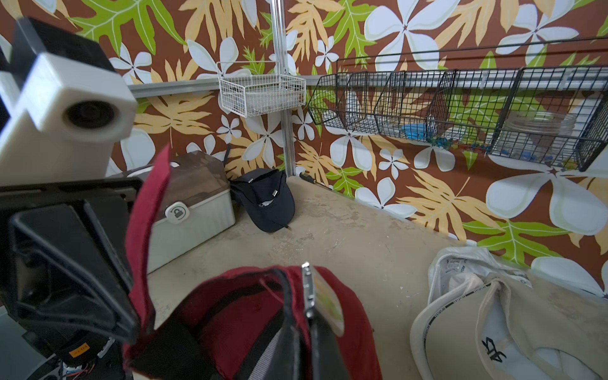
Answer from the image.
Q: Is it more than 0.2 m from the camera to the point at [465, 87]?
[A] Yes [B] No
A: A
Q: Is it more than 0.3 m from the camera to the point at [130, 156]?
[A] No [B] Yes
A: B
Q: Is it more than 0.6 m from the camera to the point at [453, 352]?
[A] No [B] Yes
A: A
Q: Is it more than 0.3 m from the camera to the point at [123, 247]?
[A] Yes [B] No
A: B
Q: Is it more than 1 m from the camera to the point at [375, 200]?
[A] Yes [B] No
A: B
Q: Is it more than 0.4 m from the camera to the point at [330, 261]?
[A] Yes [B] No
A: A
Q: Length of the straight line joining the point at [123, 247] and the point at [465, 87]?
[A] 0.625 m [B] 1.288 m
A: A
